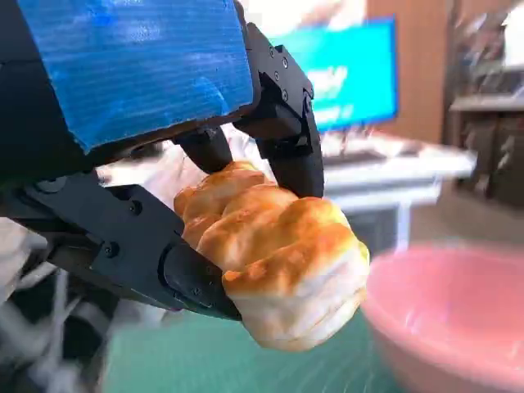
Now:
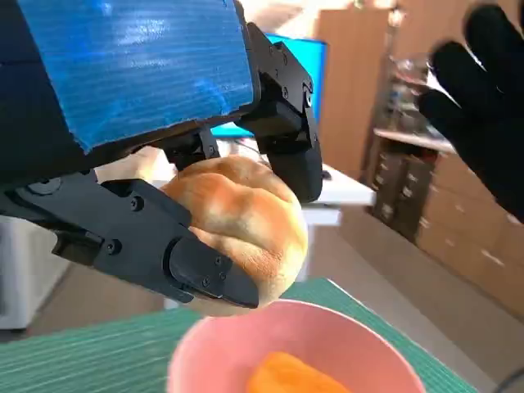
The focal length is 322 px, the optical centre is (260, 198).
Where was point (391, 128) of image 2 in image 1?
[471, 99]
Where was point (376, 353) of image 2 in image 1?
out of view
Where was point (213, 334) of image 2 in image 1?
[379, 281]
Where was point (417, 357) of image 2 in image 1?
out of view
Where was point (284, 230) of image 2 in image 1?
moved
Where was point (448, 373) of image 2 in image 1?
out of view
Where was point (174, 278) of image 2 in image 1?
on the gripper
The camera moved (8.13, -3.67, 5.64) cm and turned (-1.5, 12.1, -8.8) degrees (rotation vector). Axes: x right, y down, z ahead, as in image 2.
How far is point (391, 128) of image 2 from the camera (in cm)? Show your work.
In image 1: (471, 99)
Lens distortion: small
Without the rotation = (471, 99) rotated by (1.5, -12.1, 8.8) degrees = (397, 126)
Disparity in x = 397 − 391 = 6 px, too small to triangulate
Depth ≈ 311.5 cm
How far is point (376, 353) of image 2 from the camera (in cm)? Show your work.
In image 1: out of view, so can't triangulate
Depth ≈ 29.0 cm
